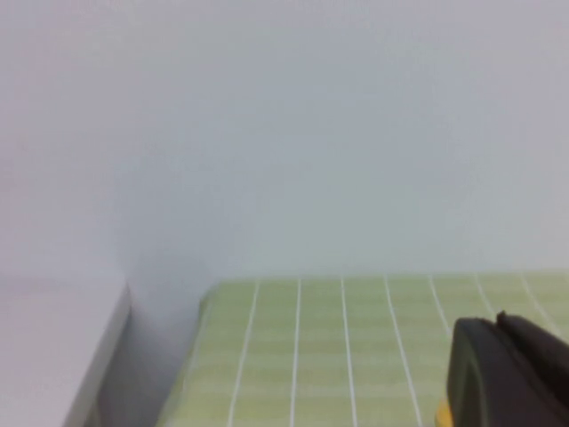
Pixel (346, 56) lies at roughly 51.7cm from the camera.
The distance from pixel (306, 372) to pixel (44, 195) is 35.4cm.
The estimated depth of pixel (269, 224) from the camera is 60.3cm.
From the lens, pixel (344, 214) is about 59.2cm away.
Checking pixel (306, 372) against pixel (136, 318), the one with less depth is pixel (306, 372).
